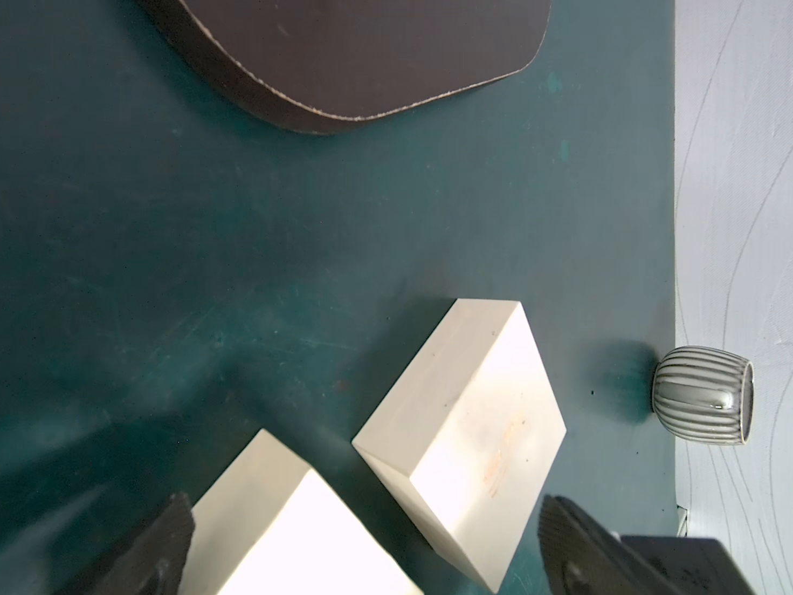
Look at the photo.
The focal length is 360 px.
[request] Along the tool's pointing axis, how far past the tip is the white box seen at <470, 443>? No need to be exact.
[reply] approximately 5 cm
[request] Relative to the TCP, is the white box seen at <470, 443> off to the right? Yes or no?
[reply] yes
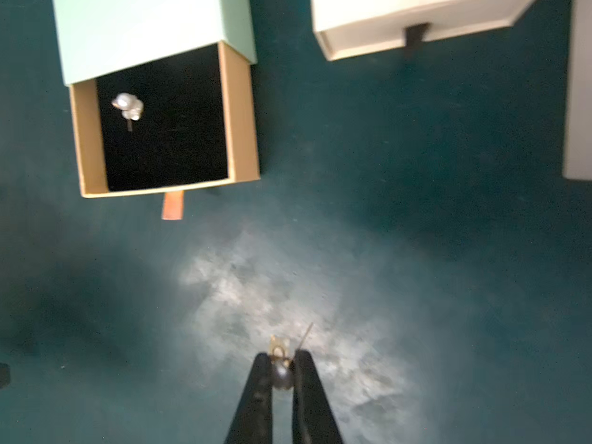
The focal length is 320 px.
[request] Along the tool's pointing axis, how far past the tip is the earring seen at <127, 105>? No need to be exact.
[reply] approximately 10 cm
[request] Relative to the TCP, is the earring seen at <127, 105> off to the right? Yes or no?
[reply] no
